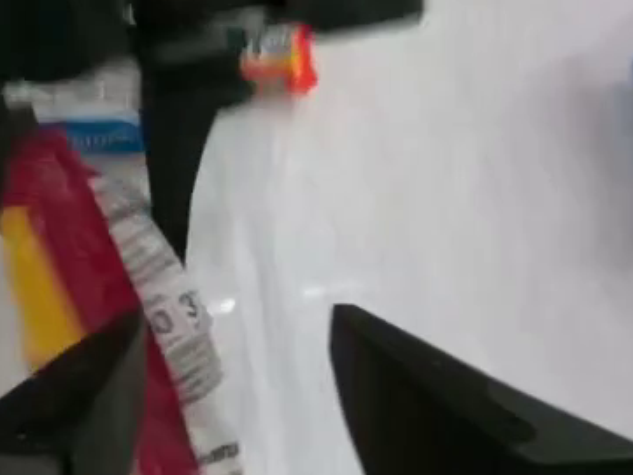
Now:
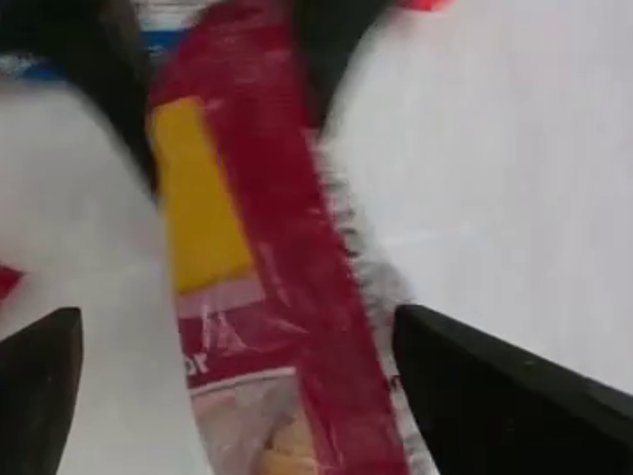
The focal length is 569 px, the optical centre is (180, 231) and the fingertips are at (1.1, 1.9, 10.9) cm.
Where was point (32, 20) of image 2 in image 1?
out of view
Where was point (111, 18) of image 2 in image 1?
out of view
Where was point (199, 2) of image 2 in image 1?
[111, 98]
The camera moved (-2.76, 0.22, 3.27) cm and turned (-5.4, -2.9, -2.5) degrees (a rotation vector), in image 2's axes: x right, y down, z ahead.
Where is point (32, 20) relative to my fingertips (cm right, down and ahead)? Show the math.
Same point in image 1: out of view, so can't triangulate
Estimated depth ≈ 12.1 cm
Right of the camera = (x - centre x) * depth / focal length = (32 - 180) * 12.1 / 569 = -3.1 cm
Down from the camera = (y - centre y) * depth / focal length = (20 - 231) * 12.1 / 569 = -4.5 cm
From the fingertips = (right, down, depth) - fingertips = (-3.1, -4.5, 12.1) - (1.1, 1.9, 10.9) = (-4.2, -6.4, 1.2) cm
Between the fingers? no
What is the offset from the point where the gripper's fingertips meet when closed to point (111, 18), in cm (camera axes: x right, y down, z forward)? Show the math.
Same point in image 1: out of view, so can't triangulate
Estimated depth ≈ 12.6 cm
Right of the camera = (x - centre x) * depth / focal length = (111 - 180) * 12.6 / 569 = -1.5 cm
Down from the camera = (y - centre y) * depth / focal length = (18 - 231) * 12.6 / 569 = -4.7 cm
From the fingertips = (right, down, depth) - fingertips = (-1.5, -4.7, 12.6) - (1.1, 1.9, 10.9) = (-2.6, -6.6, 1.7) cm
Between the fingers? no
